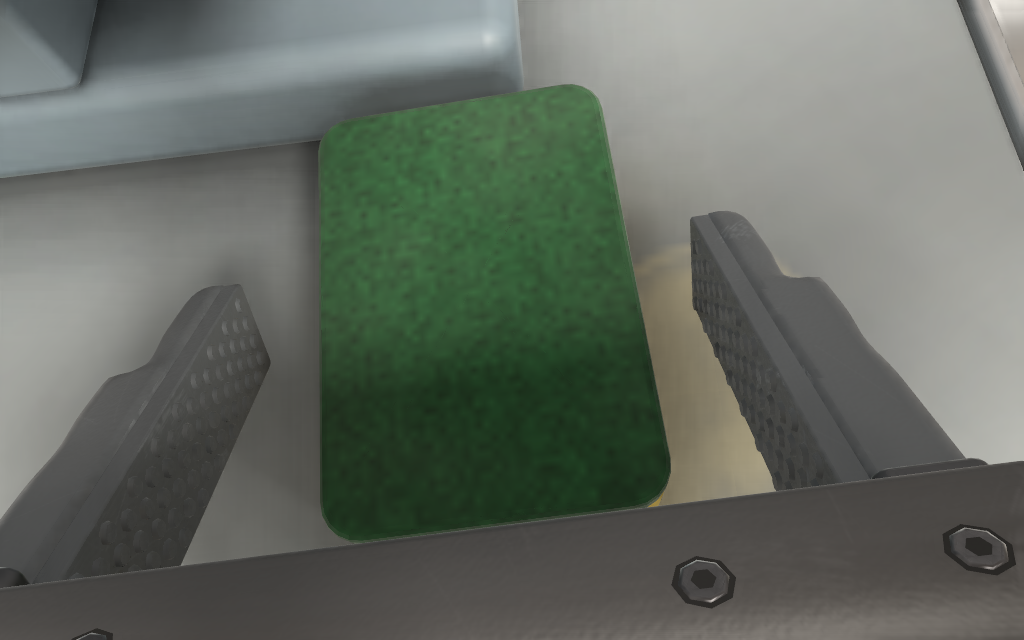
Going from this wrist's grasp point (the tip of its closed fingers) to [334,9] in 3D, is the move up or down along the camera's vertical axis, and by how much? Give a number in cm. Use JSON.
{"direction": "up", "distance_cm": 6.7}

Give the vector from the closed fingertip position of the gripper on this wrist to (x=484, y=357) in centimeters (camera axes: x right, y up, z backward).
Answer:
(0.3, -1.3, 0.7)

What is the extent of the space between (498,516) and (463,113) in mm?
89

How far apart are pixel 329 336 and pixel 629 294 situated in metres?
0.06

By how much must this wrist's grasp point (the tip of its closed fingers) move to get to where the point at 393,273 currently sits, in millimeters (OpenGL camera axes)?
(-16, 4, -2)

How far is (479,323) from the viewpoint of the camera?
5.82 inches

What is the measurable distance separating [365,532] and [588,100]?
102mm

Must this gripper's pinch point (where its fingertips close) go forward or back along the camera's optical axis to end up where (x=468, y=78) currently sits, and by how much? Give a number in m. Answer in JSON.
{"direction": "forward", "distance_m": 0.023}

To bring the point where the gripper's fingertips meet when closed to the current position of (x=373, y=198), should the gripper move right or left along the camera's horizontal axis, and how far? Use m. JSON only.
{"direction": "left", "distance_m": 0.021}

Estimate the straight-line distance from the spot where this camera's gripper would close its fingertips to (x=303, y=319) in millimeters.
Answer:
57

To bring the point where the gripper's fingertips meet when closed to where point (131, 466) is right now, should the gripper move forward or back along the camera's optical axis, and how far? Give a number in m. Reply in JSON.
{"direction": "back", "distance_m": 0.048}

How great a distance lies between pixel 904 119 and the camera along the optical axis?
192mm

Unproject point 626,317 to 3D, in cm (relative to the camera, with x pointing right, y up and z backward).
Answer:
(2.2, 0.0, -14.5)

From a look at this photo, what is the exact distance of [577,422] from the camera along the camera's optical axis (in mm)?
138

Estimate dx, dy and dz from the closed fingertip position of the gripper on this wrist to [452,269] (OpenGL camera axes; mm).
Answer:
(-4, 5, -1)

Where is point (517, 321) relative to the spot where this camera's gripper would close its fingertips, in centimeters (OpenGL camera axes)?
(1.0, -0.6, 0.5)

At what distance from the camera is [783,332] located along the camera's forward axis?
0.11 meters

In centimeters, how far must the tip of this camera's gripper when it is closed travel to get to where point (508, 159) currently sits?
3.2

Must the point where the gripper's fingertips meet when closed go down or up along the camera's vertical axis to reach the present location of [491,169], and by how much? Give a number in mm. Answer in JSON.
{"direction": "up", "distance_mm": 27}

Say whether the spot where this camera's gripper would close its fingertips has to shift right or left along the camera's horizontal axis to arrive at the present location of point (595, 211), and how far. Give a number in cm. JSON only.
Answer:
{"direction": "right", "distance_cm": 2.6}
